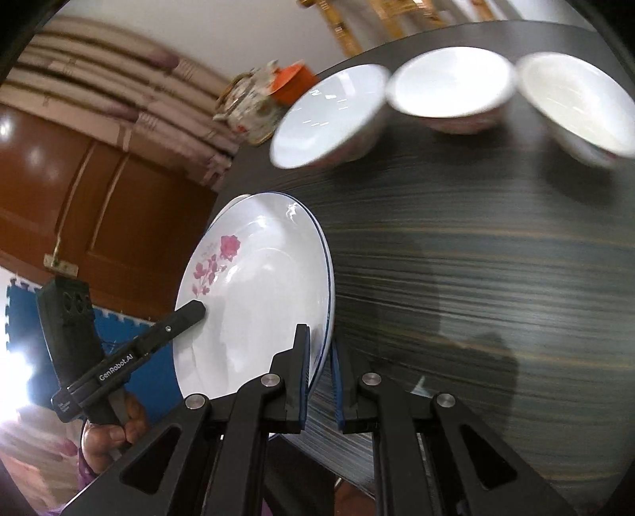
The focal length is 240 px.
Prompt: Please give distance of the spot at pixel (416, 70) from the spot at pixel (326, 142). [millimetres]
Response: 133 mm.

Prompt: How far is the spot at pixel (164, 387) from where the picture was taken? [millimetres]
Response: 841 mm.

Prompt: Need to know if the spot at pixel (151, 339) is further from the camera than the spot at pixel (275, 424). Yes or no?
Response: Yes.

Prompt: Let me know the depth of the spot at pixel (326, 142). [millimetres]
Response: 253 mm.

